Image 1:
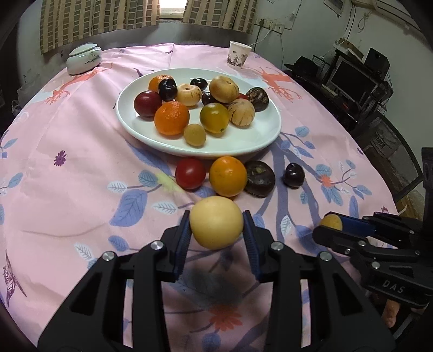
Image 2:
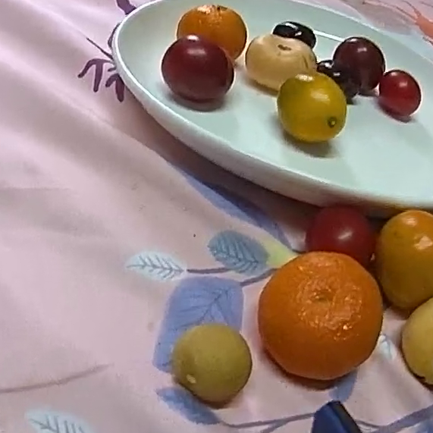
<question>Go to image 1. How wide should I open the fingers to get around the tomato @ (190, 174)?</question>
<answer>About 3.0 centimeters across.</answer>
